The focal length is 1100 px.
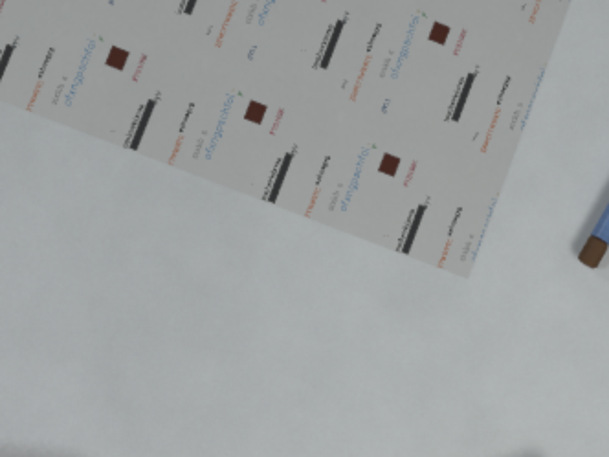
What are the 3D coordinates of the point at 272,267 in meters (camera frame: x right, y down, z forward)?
(-0.012, 0.014, 0.417)

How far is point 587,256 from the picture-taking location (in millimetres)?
417

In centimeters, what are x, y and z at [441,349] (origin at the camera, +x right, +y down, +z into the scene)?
(5.3, 4.7, 42.2)

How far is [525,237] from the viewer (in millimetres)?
423

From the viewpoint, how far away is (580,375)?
425 mm

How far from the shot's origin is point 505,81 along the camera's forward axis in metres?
0.42

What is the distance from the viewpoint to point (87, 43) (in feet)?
1.35

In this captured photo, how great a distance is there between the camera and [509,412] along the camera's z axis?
0.42 metres

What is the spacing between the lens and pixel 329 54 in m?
0.42

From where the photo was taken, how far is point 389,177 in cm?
41.9

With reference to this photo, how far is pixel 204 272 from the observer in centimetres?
41.6
